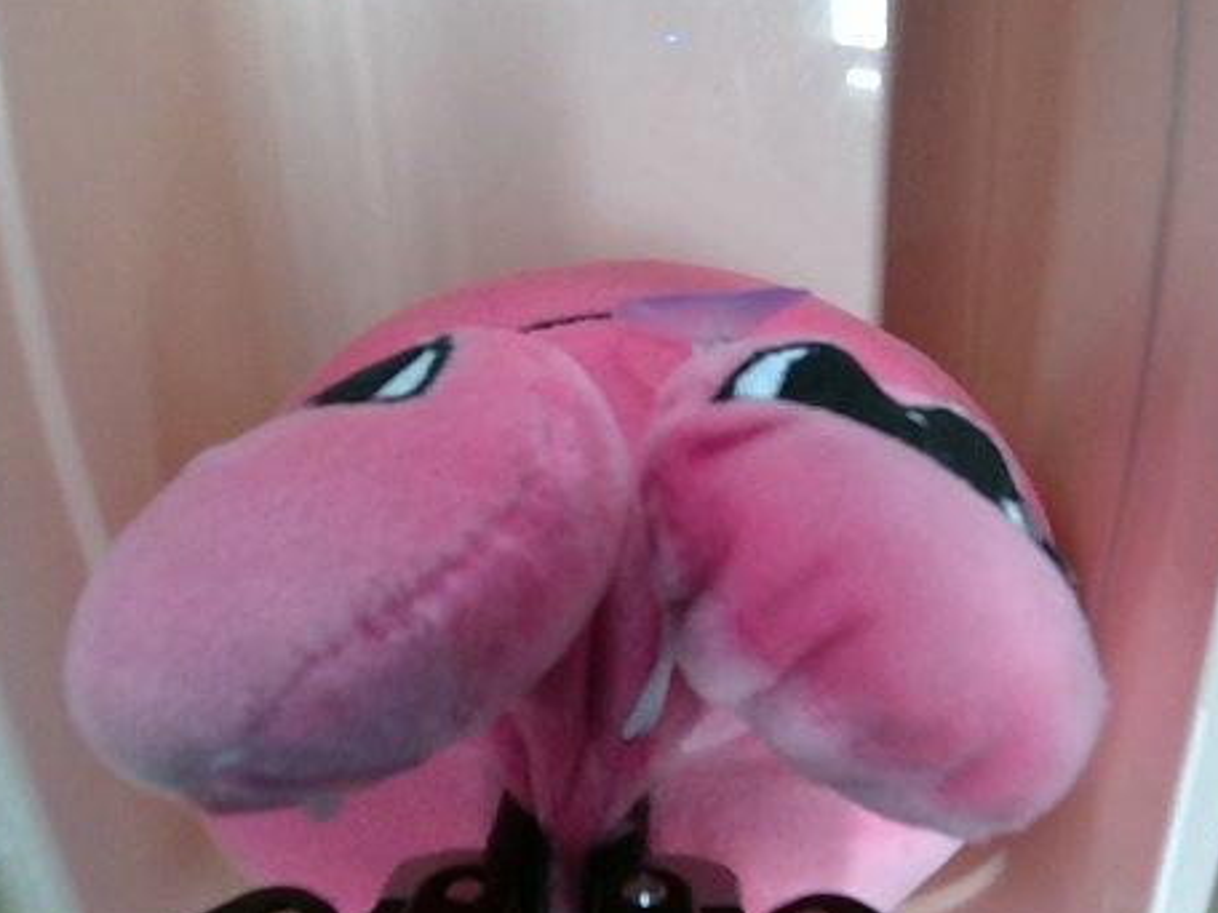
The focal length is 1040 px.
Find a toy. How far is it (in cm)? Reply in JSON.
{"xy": [599, 537], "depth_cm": 11.7}
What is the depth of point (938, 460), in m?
0.124
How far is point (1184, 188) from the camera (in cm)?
18.6
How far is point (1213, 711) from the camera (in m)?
0.190
